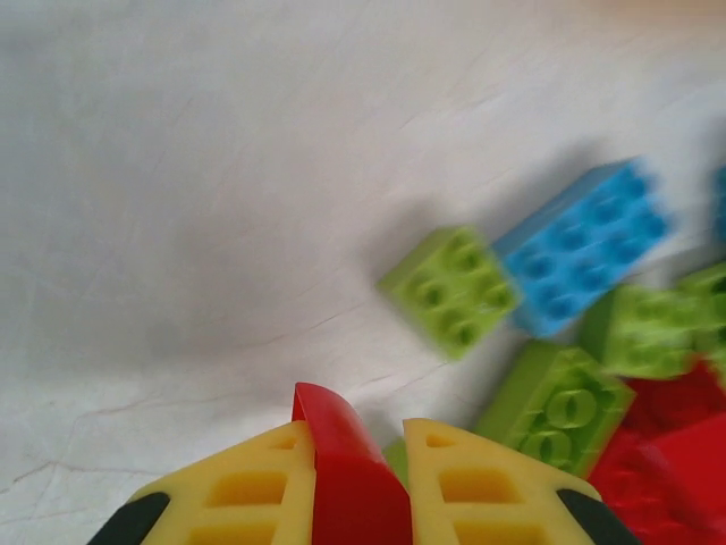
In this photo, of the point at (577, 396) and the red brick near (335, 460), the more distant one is the point at (577, 396).
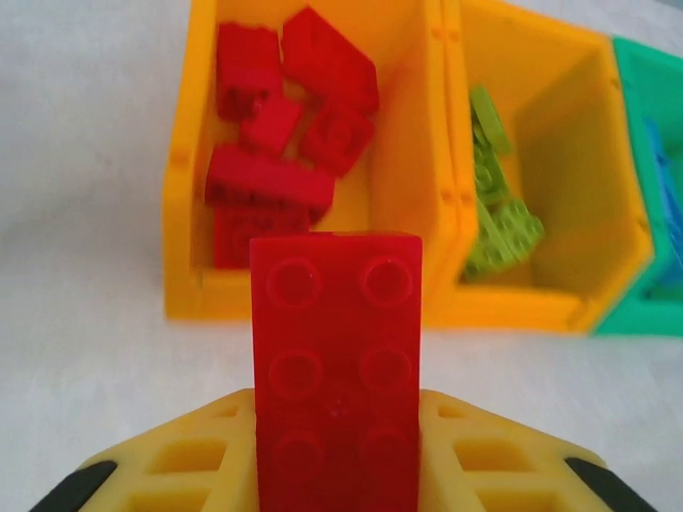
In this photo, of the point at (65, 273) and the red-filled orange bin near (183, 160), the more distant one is the point at (65, 273).
